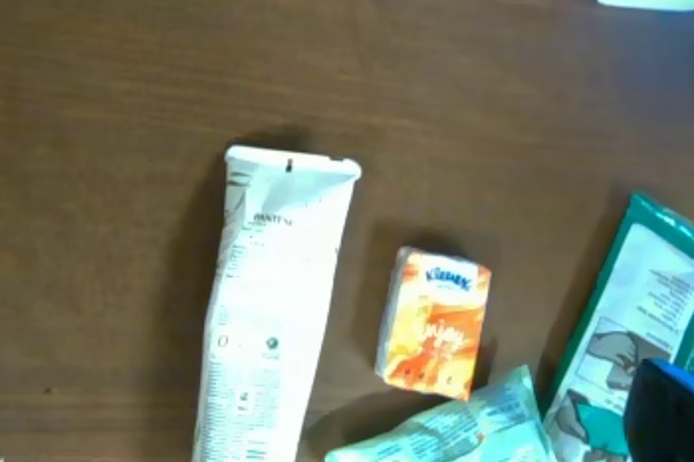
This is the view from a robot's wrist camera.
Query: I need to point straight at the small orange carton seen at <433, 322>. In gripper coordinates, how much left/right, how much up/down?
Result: Right 67 millimetres / down 158 millimetres.
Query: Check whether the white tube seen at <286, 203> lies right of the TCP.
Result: No.
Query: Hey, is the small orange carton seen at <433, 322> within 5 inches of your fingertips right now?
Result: No.
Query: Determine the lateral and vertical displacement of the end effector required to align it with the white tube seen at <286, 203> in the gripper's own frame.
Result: Left 13 millimetres / down 92 millimetres.
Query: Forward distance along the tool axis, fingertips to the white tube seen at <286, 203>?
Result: 227 millimetres.
